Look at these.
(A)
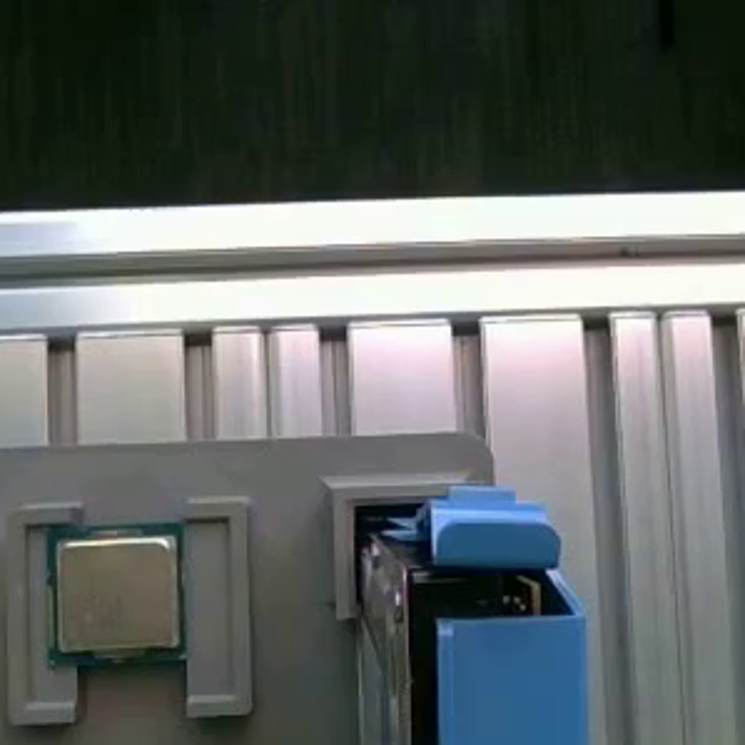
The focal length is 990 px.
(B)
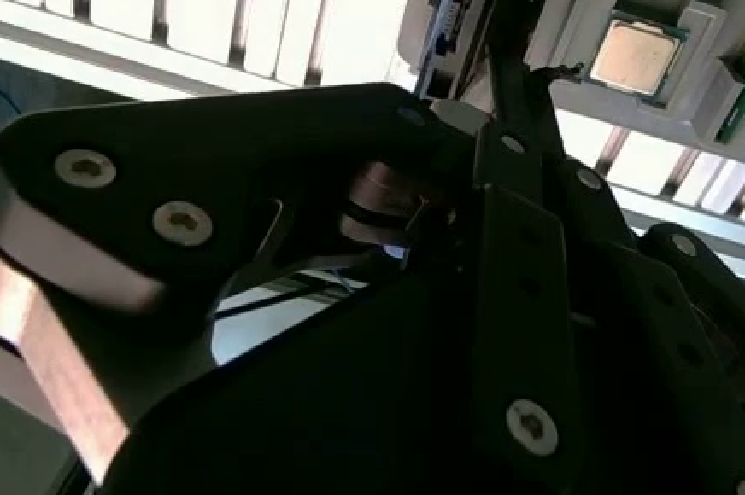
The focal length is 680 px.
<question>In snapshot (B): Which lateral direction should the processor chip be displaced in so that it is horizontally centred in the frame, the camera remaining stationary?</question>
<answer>Left</answer>
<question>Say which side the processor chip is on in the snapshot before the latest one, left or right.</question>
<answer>Left</answer>
